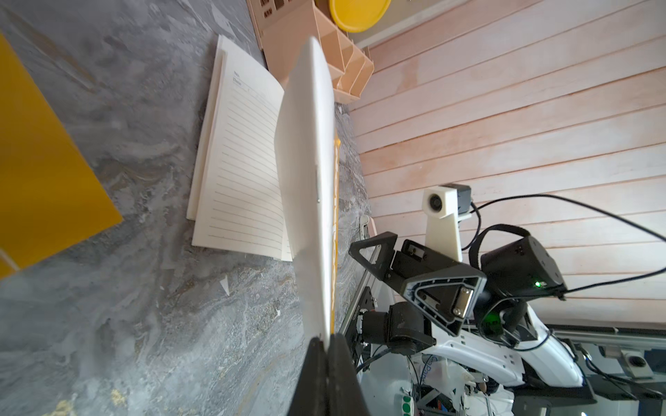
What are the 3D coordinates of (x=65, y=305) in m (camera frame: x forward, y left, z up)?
(0.142, 0.160, -0.053)

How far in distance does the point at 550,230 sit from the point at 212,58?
2.594 feet

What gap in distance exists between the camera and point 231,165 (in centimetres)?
25.8

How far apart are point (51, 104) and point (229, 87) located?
5.77 inches

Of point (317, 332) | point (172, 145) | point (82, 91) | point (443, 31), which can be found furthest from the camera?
point (443, 31)

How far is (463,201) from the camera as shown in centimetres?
27.0

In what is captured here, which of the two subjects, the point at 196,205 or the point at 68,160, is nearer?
the point at 68,160

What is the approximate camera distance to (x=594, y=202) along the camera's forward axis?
1.757 ft

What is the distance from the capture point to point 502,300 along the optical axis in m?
0.294

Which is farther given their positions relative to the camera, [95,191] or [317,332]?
[95,191]

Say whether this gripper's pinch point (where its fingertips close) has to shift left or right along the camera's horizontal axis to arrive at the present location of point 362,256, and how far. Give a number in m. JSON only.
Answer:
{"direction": "right", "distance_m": 0.047}

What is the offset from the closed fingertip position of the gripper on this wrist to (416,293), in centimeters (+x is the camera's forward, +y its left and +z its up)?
(13.2, -8.7, -2.4)

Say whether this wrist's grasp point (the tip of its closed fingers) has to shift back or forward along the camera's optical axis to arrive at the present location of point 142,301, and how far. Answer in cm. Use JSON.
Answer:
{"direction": "forward", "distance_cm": 8.2}

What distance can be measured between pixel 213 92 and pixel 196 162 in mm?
77

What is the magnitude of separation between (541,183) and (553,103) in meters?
0.170

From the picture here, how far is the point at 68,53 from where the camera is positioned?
0.517 ft

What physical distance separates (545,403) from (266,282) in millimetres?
549

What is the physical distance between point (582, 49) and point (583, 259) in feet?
1.467

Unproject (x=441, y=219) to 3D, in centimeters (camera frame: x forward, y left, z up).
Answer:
(28.1, -13.8, -0.7)

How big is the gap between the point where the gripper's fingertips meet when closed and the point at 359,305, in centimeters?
46.6

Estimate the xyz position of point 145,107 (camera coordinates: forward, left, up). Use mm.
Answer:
(195, 152, 82)

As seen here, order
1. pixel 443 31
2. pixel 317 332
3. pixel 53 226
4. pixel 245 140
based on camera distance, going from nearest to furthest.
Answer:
pixel 317 332
pixel 53 226
pixel 245 140
pixel 443 31

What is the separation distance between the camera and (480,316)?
0.316 metres

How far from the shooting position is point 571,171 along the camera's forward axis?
1.757 ft

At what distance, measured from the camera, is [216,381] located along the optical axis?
22.0 cm

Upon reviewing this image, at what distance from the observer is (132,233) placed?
17.7 centimetres

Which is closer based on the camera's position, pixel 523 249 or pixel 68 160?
pixel 68 160
